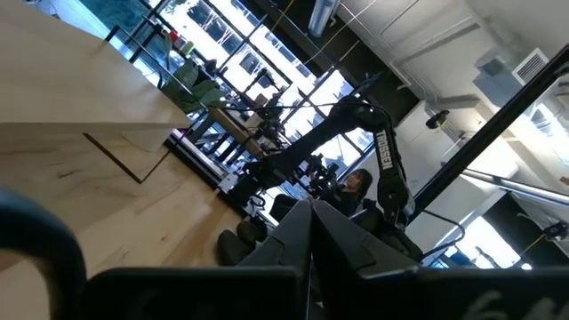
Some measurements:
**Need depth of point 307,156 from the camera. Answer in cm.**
75.4 centimetres

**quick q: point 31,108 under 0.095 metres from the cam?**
nope

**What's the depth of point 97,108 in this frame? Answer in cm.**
25.8 centimetres

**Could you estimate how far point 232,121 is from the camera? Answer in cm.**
220.2 centimetres

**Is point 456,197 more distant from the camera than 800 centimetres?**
nope

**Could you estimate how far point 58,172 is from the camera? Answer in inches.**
15.0 inches

